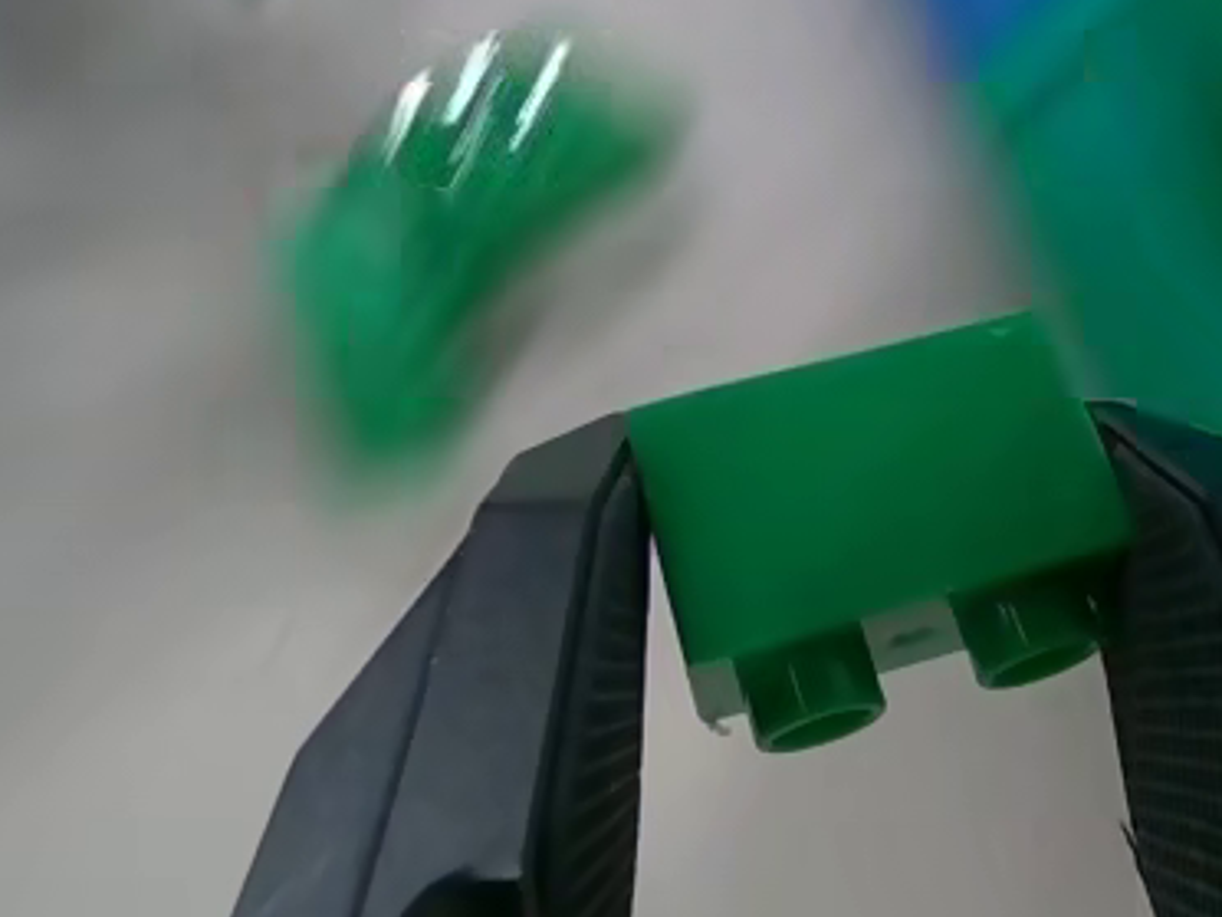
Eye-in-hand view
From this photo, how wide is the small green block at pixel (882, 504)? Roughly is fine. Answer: 2 centimeters
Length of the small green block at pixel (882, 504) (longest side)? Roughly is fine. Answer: 3 centimeters
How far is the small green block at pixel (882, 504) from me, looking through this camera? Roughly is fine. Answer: 9 centimeters
